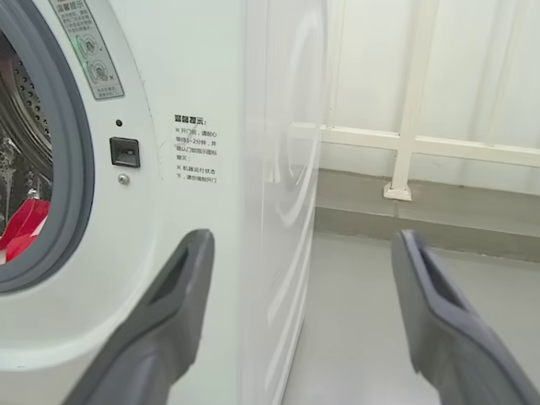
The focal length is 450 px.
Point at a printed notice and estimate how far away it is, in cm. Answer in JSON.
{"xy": [197, 139], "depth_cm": 30.9}
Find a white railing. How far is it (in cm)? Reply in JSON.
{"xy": [401, 141], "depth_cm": 125.7}
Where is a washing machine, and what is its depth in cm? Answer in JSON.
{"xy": [17, 15], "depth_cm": 31.6}
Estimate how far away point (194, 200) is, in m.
0.329
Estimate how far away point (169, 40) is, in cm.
28.5
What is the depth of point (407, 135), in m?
1.243
